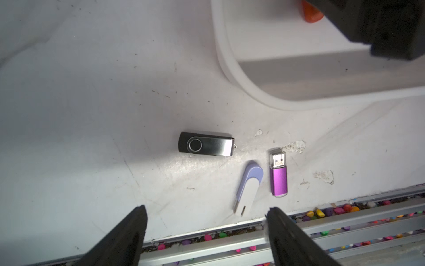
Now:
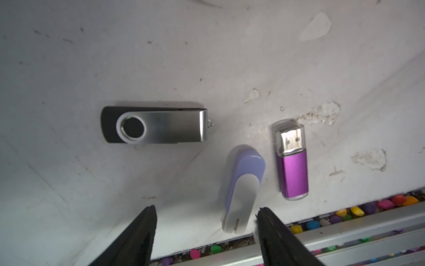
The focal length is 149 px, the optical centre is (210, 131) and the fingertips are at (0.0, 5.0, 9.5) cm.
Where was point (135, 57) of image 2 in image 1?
[200, 107]
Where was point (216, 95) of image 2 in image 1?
[239, 131]
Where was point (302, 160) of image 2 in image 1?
[284, 172]
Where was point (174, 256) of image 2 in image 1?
[191, 239]
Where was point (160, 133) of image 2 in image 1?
[208, 149]
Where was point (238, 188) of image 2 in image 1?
[246, 186]
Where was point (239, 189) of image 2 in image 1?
[247, 187]
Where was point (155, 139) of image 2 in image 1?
[205, 152]
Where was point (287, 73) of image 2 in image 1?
[277, 123]
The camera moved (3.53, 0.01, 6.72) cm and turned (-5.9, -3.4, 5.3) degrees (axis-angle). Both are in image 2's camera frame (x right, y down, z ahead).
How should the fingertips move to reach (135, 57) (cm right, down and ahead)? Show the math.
In image 1: (200, 107)
Lens distortion: small
Without the rotation = (200, 107) rotated by (5.9, 3.4, -5.3) degrees = (206, 92)
Disparity in x = 206 − 135 = 71 px
Pixels from centre = 206 − 210 = -4 px
Depth = (focal length × move right − pixels from centre × move ahead) / disparity = (149 × 3.53 − (-4) × 6.72) / 71 = (525.97 − (-26.88)) / 71 = 552.85 / 71 = 7.8 cm
Right of the camera ≈ -3.9 cm
Down from the camera ≈ -3.6 cm
Offset = (right, down, depth) − fingertips = (-3.9, -3.6, 7.8) − (0.0, 5.0, 9.5) = (-3.9, -8.6, -1.7) cm
Would the fingertips close on that exact spot? no
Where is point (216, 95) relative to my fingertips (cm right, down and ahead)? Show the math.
In image 1: (239, 131)
Lens distortion: small
Without the rotation = (239, 131) rotated by (5.9, 3.4, -5.3) degrees = (248, 112)
Disparity in x = 248 − 216 = 32 px
Pixels from centre = 248 − 210 = 38 px
Depth = (focal length × move right − pixels from centre × move ahead) / disparity = (149 × 3.53 − 38 × 6.72) / 32 = (525.97 − 255.36) / 32 = 270.61 / 32 = 8.5 cm
Right of the camera ≈ 0.4 cm
Down from the camera ≈ -1.9 cm
Offset = (right, down, depth) − fingertips = (0.4, -1.9, 8.5) − (0.0, 5.0, 9.5) = (0.4, -6.9, -1.0) cm
Would the fingertips close on that exact spot? no
